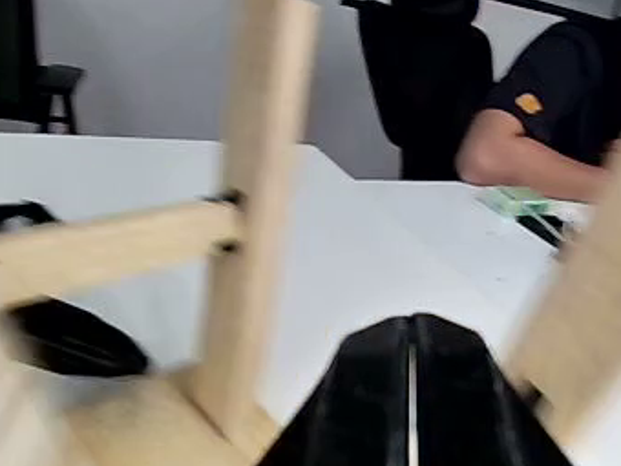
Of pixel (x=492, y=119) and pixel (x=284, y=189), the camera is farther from pixel (x=492, y=119).
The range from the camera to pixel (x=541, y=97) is 86.5 cm.
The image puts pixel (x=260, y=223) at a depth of 26.0 cm.
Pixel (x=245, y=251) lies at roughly 26.7 cm from the camera.
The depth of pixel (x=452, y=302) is 51.6 cm.
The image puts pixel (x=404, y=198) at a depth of 74.4 cm.
